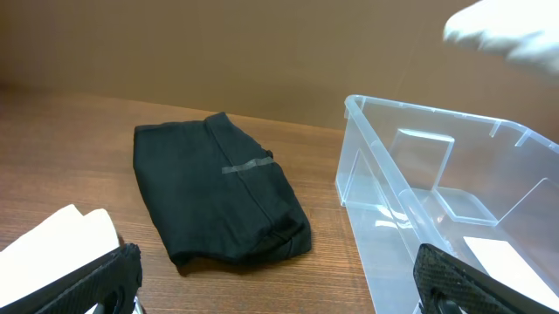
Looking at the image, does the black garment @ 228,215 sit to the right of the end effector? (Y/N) N
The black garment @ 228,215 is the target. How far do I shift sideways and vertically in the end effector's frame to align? left by 5.5 centimetres / down by 11.2 centimetres
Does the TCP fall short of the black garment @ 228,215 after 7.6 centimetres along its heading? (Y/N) Y
